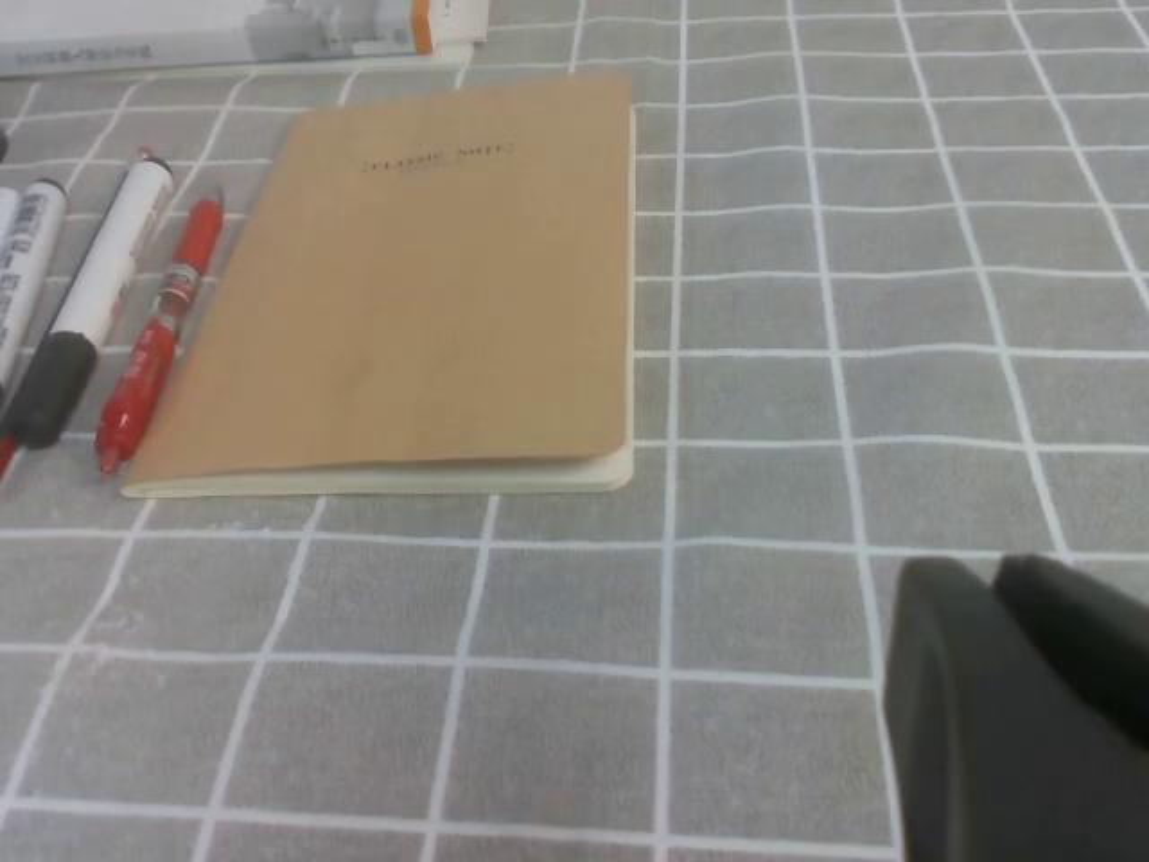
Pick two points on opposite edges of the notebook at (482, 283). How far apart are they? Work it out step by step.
Physical size ≈ 13.7 cm
Opposite edges: (217, 287), (632, 282)
Size in pixels = √((632 - 217)² + (287 - 282)²) = 415 px
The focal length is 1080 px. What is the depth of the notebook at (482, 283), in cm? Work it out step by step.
Distance from the camera = focal length × physical size / size in pixels = 1080 × 13.7 / 415 = 35.7 cm
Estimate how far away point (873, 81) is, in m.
0.425
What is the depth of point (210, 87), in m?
0.464
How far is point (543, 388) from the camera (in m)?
0.300
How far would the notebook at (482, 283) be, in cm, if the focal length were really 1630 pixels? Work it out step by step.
Distance from the camera = focal length × physical size / size in pixels = 1630 × 13.7 / 415 = 53.8 cm
